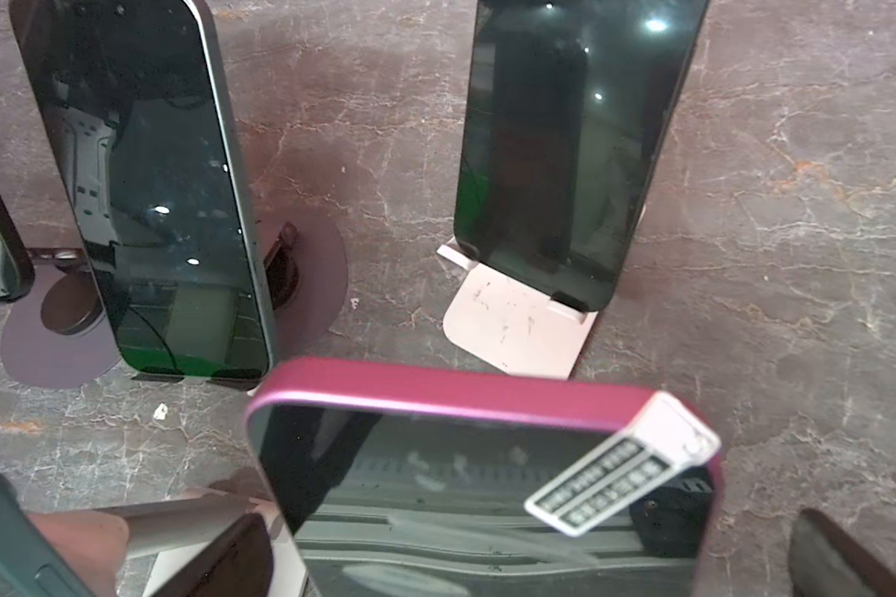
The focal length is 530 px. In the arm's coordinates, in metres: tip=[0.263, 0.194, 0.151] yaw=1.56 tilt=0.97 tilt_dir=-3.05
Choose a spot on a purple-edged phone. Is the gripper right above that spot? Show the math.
Purple-edged phone: at (496, 509)
Going straight down, the gripper lands at: (524, 549)
Gap right in the image ~ -0.002 m
Gap up in the image ~ 0.005 m
Image right, in the arm's axes = (cos(yaw), sin(yaw)) = (cos(1.56), sin(1.56)) = (0.011, 1.000)
Image up, in the arm's axes = (-sin(yaw), cos(yaw)) = (-1.000, 0.011)
Move = gap right * image right + gap up * image up = -0.002 * (0.011, 1.000) + 0.005 * (-1.000, 0.011) = (-0.005, -0.002) m
New position = tip + move = (0.263, 0.194) + (-0.005, -0.002) = (0.258, 0.192) m
Length of the move = sqrt((-0.005)**2 + (-0.002)**2) = 0.005 m
Lined up (within 0.02 m)? 0.005 < 0.02, so yes
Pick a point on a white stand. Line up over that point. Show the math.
White stand: at (507, 323)
Going straight down, the gripper lands at: (524, 549)
Gap right in the image ~ -0.027 m
Gap up in the image ~ 0.090 m
Image right, in the arm's axes = (cos(yaw), sin(yaw)) = (cos(1.56), sin(1.56)) = (0.011, 1.000)
Image up, in the arm's axes = (-sin(yaw), cos(yaw)) = (-1.000, 0.011)
Move = gap right * image right + gap up * image up = -0.027 * (0.011, 1.000) + 0.090 * (-1.000, 0.011) = (-0.090, -0.026) m
New position = tip + move = (0.263, 0.194) + (-0.090, -0.026) = (0.173, 0.168) m
Length of the move = sqrt((-0.090)**2 + (-0.026)**2) = 0.094 m
Lined up before the move (within 0.02 m)? 0.094 >= 0.02, so no
